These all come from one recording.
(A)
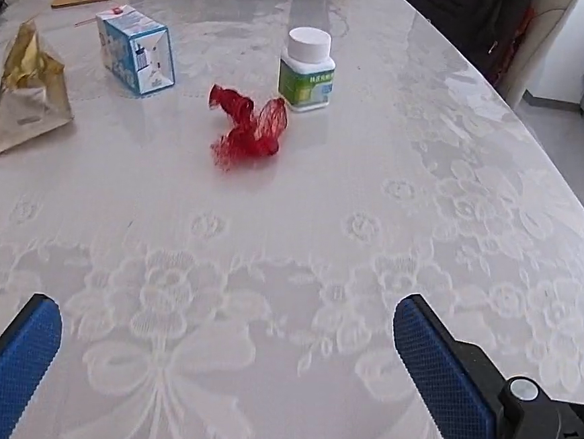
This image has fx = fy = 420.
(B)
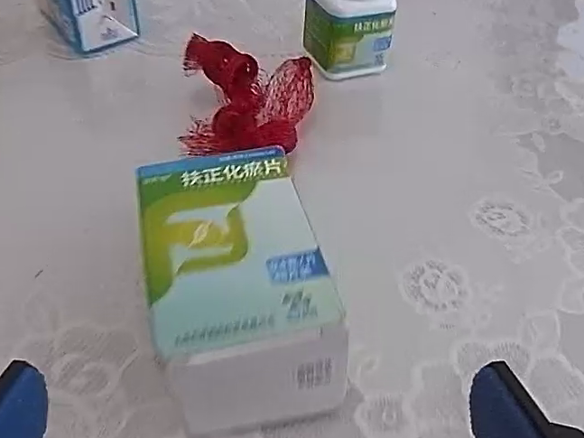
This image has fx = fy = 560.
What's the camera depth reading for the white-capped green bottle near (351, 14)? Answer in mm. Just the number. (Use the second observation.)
265
